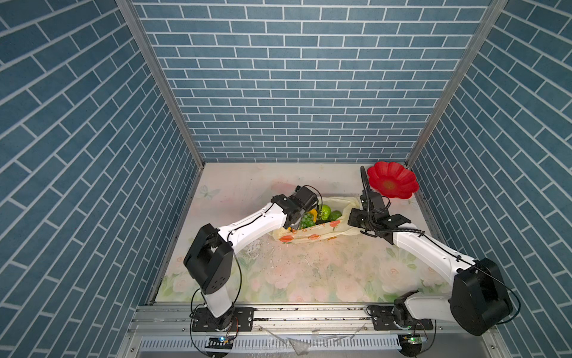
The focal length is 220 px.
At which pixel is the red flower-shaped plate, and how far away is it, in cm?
(394, 180), 116.9 cm
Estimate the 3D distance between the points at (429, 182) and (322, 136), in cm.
58.4
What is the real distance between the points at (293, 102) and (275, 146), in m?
0.285
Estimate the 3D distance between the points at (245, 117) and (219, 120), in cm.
12.8
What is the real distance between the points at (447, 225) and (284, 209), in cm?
81.6
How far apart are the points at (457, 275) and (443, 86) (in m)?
0.842
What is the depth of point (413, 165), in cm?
125.0
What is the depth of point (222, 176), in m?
1.176
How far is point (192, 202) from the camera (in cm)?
107.9
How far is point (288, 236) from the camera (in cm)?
88.0
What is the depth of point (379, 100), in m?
0.981
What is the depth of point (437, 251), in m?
0.500
